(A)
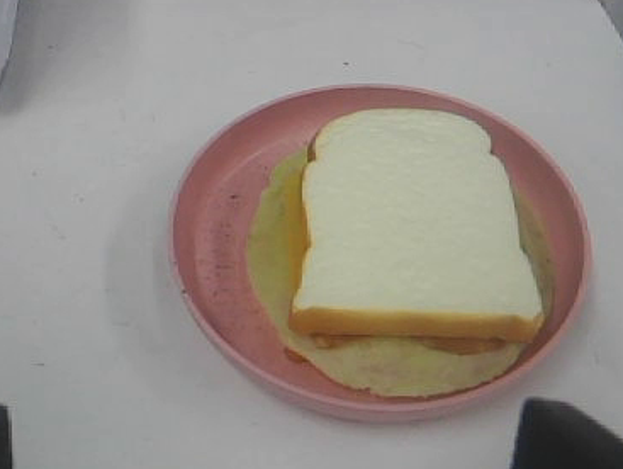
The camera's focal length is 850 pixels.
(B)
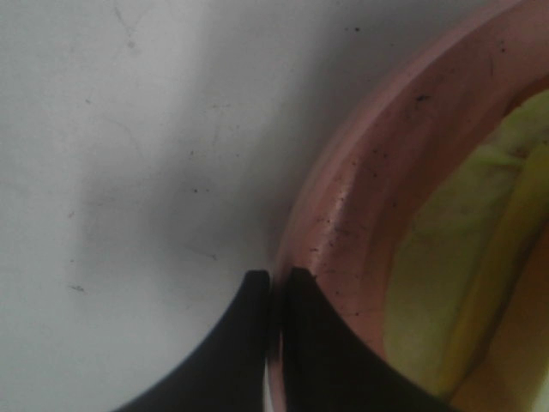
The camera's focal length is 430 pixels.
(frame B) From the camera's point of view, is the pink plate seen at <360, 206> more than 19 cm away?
Nope.
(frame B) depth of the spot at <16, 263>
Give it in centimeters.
13.7 cm.
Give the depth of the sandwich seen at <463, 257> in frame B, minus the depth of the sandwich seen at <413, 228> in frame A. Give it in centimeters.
-26.7 cm.
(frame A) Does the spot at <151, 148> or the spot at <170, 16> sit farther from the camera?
The spot at <170, 16>.
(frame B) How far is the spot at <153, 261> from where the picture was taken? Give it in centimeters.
14.3 cm.
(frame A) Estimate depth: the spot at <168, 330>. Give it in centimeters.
41.9 cm.
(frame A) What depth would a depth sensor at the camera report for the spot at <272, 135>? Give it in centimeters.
48.1 cm.
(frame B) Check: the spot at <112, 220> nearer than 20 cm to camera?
Yep.
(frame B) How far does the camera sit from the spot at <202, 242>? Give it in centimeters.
14.4 cm.
